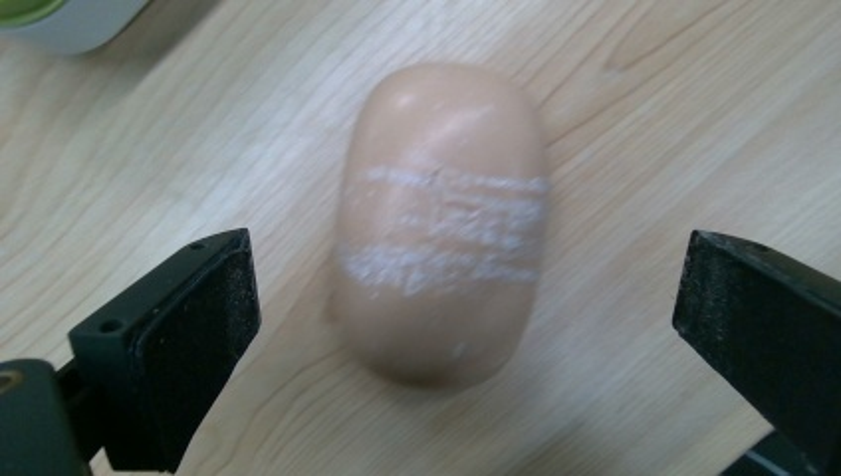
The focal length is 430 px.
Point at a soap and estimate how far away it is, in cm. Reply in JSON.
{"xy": [443, 221], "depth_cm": 10.7}
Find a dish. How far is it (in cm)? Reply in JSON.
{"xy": [62, 22], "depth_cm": 10.8}
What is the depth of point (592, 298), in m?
0.137
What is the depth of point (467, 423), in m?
0.140
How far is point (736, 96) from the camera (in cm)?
13.2
